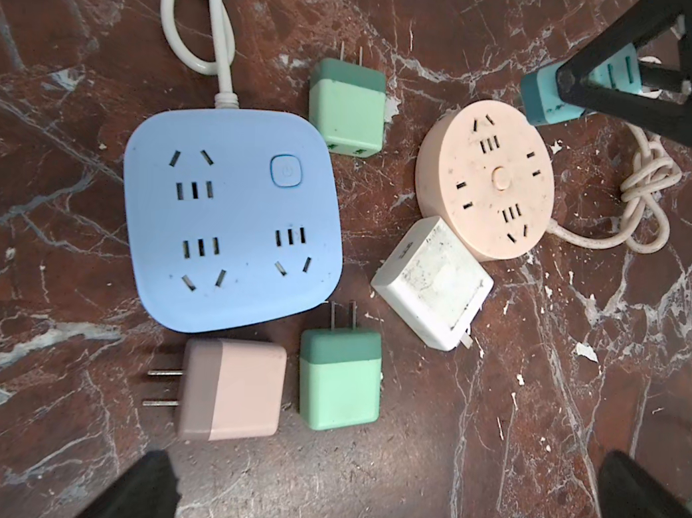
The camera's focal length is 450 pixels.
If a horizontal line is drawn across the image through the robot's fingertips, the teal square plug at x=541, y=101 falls above it.
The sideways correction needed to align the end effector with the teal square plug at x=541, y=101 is 3 inches to the right.
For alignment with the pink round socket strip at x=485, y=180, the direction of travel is right.
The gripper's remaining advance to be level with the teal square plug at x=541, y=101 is 7 inches.
